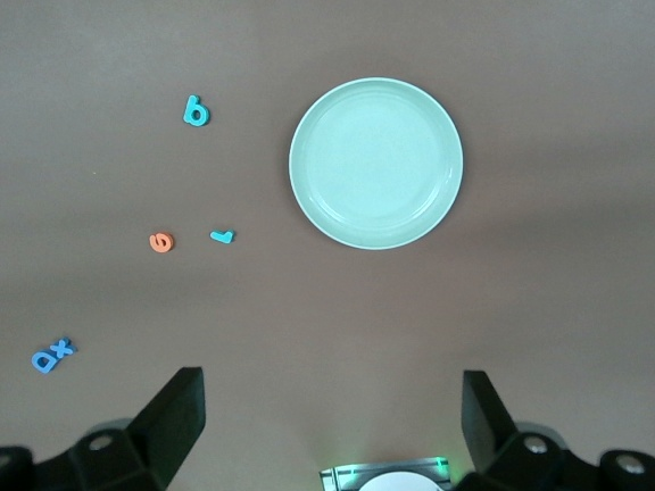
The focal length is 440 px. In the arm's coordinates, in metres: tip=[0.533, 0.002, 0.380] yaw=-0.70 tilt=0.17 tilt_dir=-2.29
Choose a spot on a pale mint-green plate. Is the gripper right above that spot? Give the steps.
Pale mint-green plate: pixel (375, 164)
Where the gripper would land: (355, 180)
Error right in the image ~ 0.024 m
Error up in the image ~ 0.020 m
Image right, in the arm's axes = (cos(yaw), sin(yaw)) = (cos(-0.70), sin(-0.70)) = (0.765, -0.644)
Image up, in the arm's axes = (-sin(yaw), cos(yaw)) = (0.644, 0.765)
Move = error right * image right + error up * image up = 0.024 * (0.765, -0.644) + 0.020 * (0.644, 0.765) = (0.031, 0.000) m
Goal = tip + move = (0.533, 0.002) + (0.031, 0.000) = (0.564, 0.002) m
Length of the move = sqrt(0.031**2 + 0.000**2) = 0.031 m
Lined up (within 0.02 m)? 0.031 >= 0.02, so no
